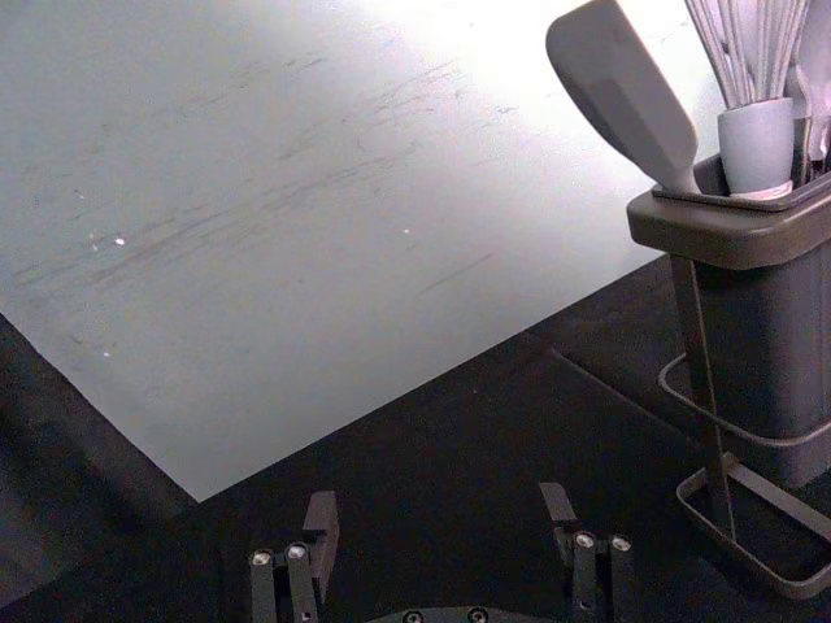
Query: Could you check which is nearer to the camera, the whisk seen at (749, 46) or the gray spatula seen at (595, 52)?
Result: The gray spatula.
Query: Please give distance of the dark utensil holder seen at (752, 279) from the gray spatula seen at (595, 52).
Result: approx 3.3 inches
